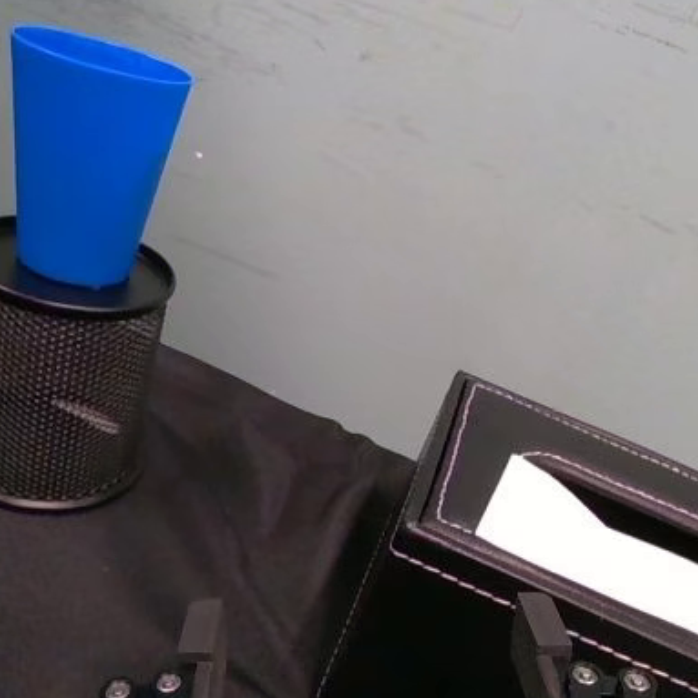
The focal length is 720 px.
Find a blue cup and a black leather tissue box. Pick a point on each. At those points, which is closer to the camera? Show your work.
Blue cup: pixel (92, 153), depth ≈ 24.2 cm
Black leather tissue box: pixel (611, 622), depth ≈ 20.0 cm
Comparison: 20.0 < 24.2
Answer: black leather tissue box
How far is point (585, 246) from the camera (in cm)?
63.4
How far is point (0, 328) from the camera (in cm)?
25.6
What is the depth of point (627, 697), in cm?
13.0
